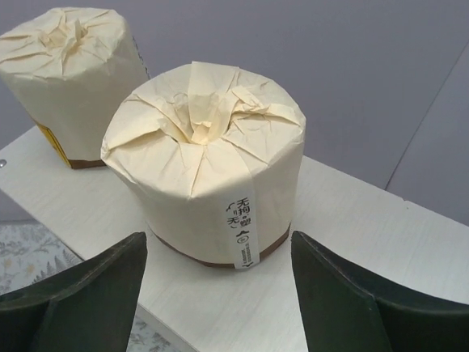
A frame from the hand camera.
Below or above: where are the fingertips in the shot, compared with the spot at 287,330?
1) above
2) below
1) above

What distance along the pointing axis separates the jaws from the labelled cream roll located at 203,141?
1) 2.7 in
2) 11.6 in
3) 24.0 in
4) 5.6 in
1) 2.7 in

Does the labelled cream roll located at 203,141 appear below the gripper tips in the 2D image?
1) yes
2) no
2) no

